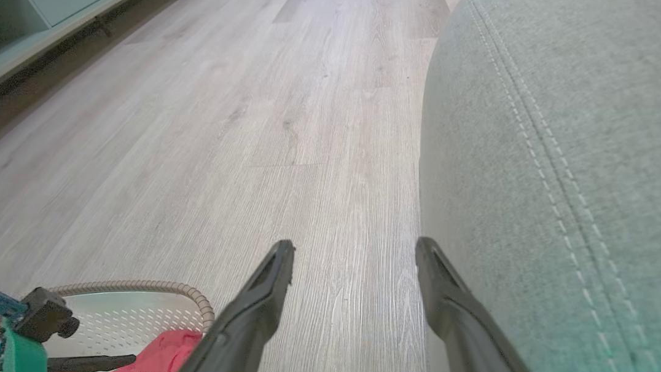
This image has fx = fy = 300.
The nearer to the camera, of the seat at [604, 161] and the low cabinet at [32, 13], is the seat.
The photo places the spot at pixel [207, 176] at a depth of 27.7 inches.
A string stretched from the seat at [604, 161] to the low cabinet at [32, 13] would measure 64.1 inches.
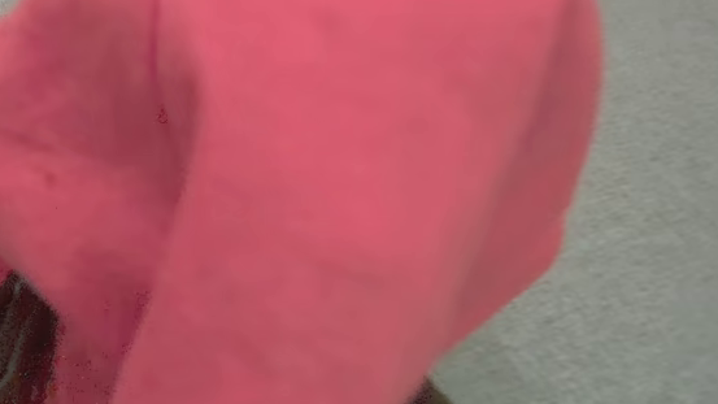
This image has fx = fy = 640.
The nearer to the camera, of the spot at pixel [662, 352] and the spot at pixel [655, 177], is the spot at pixel [662, 352].
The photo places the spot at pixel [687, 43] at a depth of 14.0 inches.
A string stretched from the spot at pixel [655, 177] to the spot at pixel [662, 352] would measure 3.1 inches.
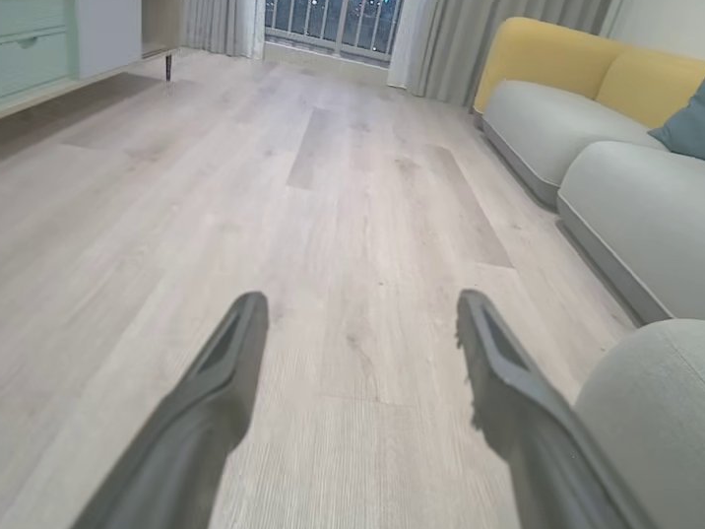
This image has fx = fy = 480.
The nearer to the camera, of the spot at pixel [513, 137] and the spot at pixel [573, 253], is the spot at pixel [573, 253].
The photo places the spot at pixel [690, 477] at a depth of 18.3 inches.
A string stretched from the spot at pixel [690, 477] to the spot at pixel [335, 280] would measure 32.2 inches.
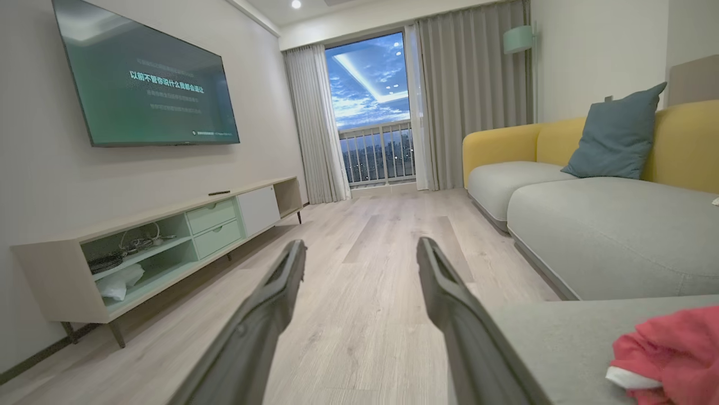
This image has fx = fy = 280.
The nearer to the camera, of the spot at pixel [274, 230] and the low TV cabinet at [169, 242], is the low TV cabinet at [169, 242].
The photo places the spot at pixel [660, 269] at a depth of 22.8 inches.
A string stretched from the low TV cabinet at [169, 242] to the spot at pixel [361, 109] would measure 122.6 inches.
